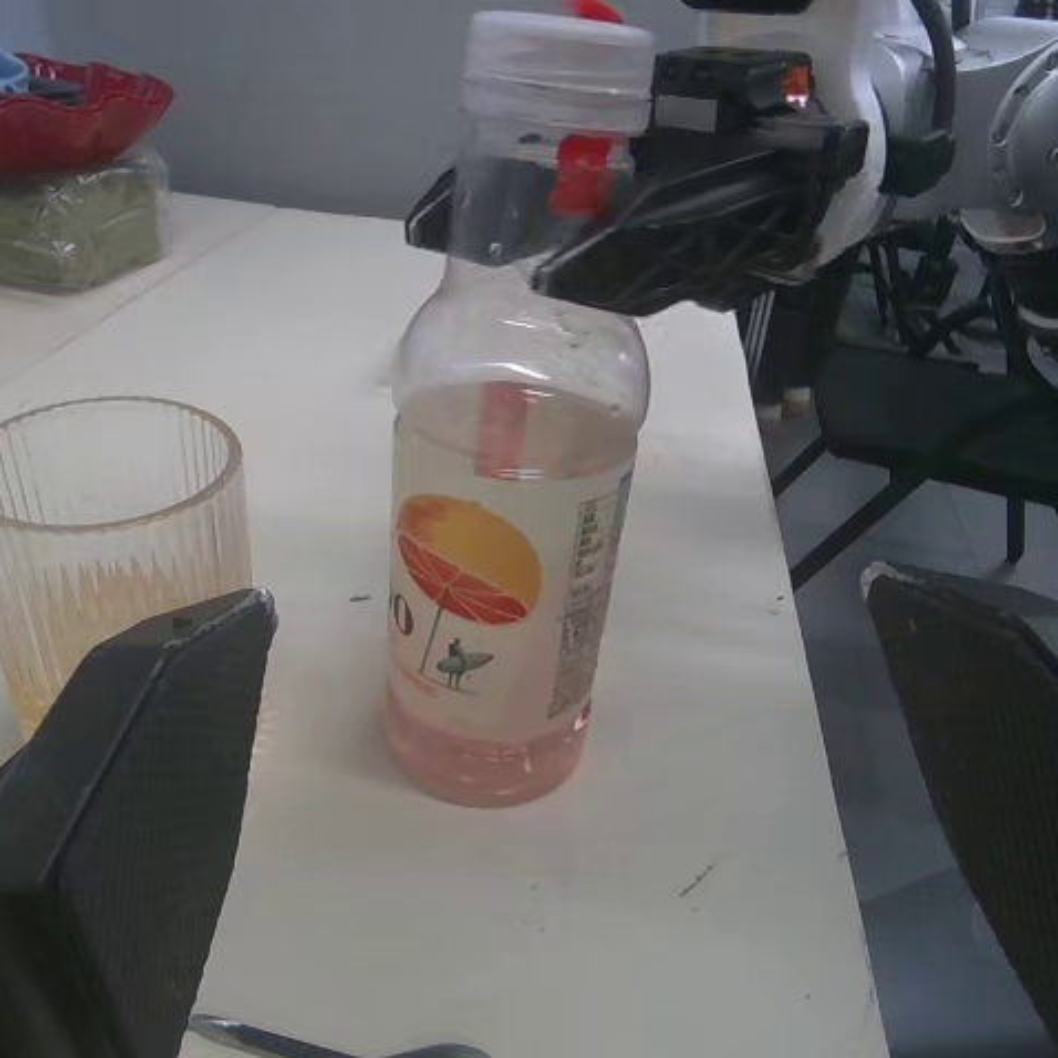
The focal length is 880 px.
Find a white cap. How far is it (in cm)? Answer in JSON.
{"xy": [558, 71], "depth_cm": 16.8}
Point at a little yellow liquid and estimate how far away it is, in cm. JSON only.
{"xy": [503, 771], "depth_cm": 24.4}
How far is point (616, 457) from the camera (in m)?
0.20
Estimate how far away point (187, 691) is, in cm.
7.6
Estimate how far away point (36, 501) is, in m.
0.23
